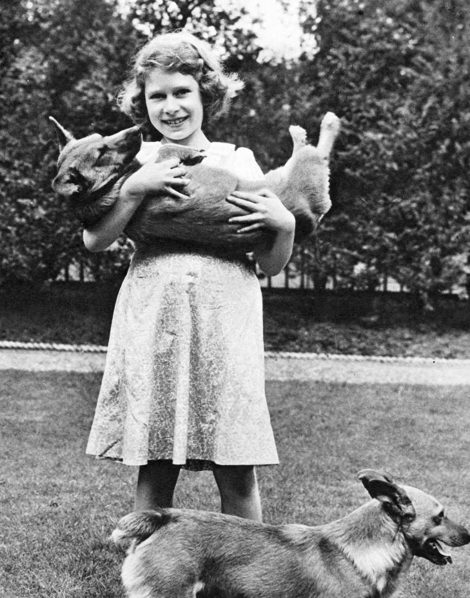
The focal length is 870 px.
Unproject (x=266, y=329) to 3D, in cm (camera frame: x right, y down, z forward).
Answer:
(42, 41, 1156)

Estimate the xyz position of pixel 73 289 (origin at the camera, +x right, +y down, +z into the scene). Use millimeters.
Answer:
(-2190, -122, 11743)

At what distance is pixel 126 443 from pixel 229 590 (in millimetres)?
636

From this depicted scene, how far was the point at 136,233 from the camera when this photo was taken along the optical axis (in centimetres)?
318

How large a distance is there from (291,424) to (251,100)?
218 inches

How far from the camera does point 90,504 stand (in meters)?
4.90

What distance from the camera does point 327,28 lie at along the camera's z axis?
1130 centimetres

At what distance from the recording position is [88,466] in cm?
572

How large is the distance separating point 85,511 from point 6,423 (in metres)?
2.33

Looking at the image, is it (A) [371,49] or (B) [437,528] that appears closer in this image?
(B) [437,528]

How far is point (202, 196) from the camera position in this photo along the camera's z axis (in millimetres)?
3064

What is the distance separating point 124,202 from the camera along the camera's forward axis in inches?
121

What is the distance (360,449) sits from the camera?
20.7ft

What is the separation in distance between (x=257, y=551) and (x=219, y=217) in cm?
117

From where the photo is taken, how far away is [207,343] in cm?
312

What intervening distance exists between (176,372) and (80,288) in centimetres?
884

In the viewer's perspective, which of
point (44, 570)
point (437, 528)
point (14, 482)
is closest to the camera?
point (437, 528)

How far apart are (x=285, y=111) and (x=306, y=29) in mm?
1088

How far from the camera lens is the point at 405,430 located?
271 inches

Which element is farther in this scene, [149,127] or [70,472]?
[149,127]

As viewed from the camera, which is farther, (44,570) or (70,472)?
(70,472)

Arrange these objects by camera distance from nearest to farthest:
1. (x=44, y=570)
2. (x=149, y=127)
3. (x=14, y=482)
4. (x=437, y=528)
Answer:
(x=437, y=528) < (x=44, y=570) < (x=14, y=482) < (x=149, y=127)

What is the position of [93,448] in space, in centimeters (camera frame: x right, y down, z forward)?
(-53, 56, 323)
